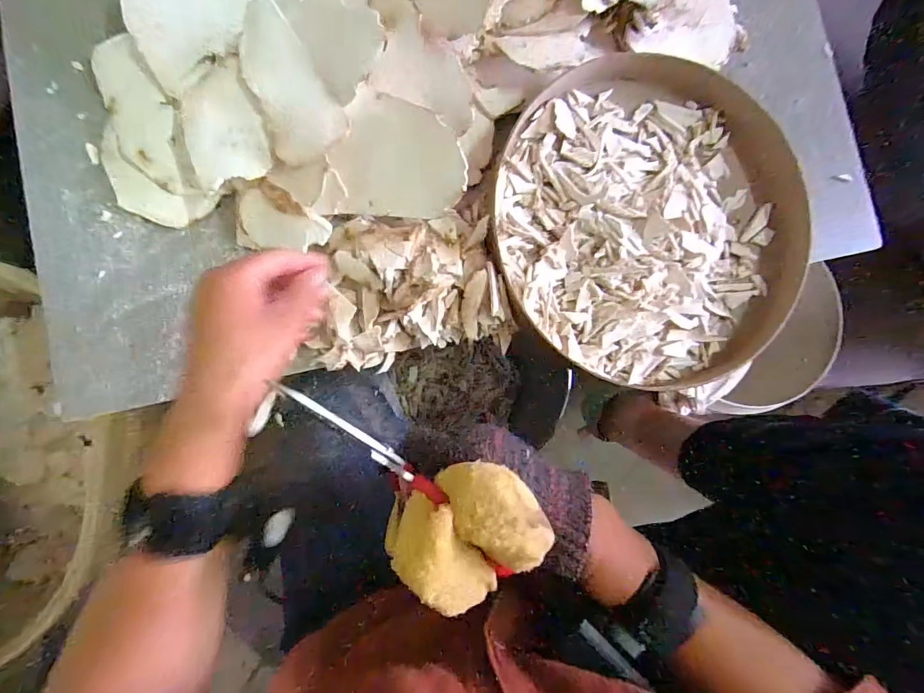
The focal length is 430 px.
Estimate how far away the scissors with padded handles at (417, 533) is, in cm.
23.1
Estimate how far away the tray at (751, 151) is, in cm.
41.4
